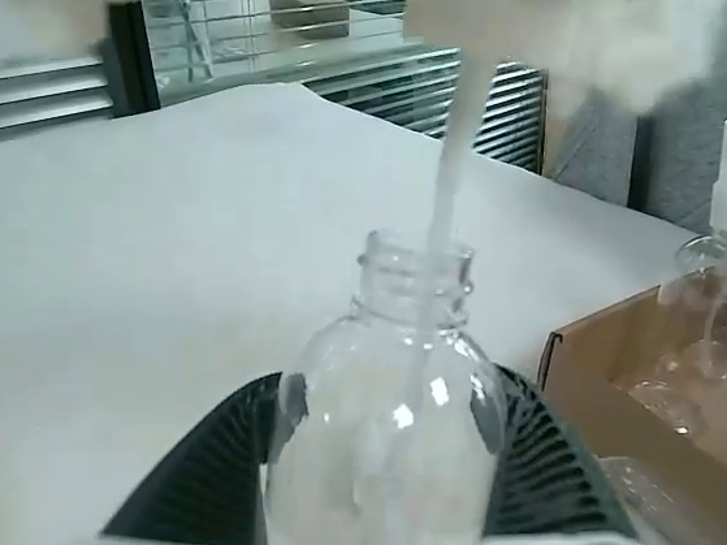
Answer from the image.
- quick q: the spot at pixel [303, 451] farther from cam than the spot at pixel [585, 386]?
Options: No | Yes
- No
- quick q: the spot at pixel [375, 493] farther from cam than the spot at pixel [653, 281]?
Options: Yes | No
- No
- quick q: the spot at pixel [7, 281] farther from cam than the spot at pixel [600, 424]?
Options: No | Yes
- Yes
- depth of the spot at pixel [398, 489]
Options: 5.0 cm | 7.1 cm | 10.2 cm | 14.5 cm
- 10.2 cm
- How far do you reckon the spot at pixel [600, 424] is from the spot at pixel [303, 451]?
Options: 51.9 cm | 11.3 cm | 18.7 cm | 31.2 cm
- 18.7 cm
